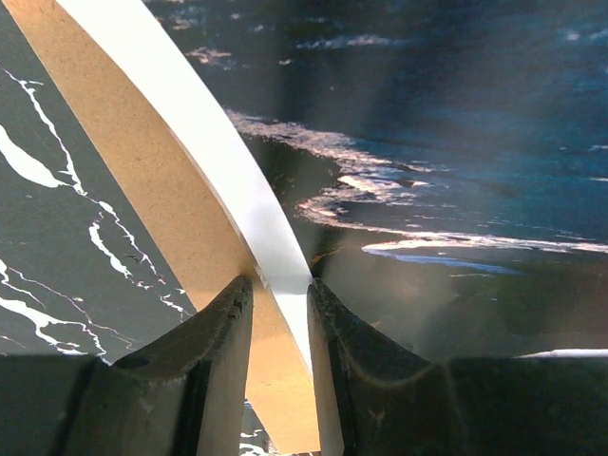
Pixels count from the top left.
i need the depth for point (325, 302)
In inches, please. 4.4 in, roughly.
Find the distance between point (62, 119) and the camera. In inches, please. 4.0 in, roughly.
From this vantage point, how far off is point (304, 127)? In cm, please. Its depth is about 10.6 cm.
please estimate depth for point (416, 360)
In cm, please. 7.7 cm, roughly.
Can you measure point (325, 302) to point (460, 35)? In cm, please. Just about 7.1 cm.
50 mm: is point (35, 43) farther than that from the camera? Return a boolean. True
